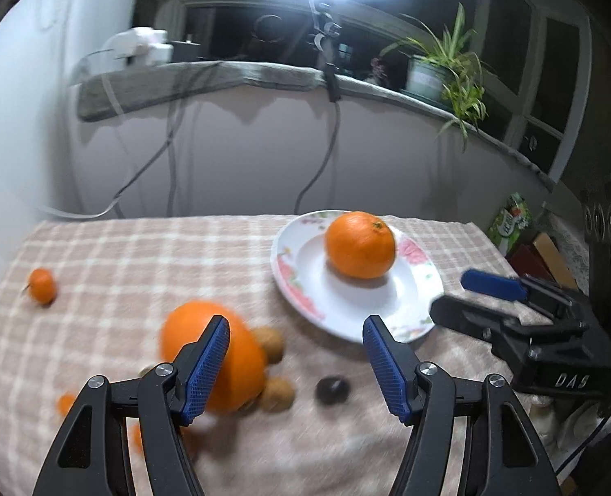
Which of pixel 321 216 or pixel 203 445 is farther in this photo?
pixel 321 216

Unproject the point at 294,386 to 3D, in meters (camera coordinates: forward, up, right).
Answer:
(0.167, -0.103, -0.007)

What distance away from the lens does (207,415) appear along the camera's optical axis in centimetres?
13.5

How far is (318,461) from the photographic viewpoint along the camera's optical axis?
0.403 feet

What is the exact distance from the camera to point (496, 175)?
578 millimetres

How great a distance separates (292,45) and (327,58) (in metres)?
0.117

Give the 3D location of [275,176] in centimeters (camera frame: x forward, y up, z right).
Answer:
(46.1, 13.5, -5.6)

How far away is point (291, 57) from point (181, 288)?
1.510 ft

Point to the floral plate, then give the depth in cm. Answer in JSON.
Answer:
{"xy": [301, 276], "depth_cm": 23.4}

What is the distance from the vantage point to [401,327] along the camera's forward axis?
7.86 inches

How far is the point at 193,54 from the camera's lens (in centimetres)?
31.1

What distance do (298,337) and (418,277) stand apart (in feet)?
0.488

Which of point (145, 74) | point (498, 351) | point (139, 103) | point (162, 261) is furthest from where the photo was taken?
point (139, 103)

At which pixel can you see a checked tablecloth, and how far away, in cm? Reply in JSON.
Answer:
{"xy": [137, 252], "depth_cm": 23.2}

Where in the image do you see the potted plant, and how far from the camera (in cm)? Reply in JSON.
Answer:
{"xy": [444, 69], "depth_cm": 39.4}

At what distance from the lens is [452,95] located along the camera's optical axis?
1.073ft

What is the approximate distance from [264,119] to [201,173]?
0.494 feet

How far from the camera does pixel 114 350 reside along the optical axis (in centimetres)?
14.9

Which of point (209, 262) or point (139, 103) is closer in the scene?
point (209, 262)

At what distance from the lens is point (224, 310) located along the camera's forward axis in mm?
148
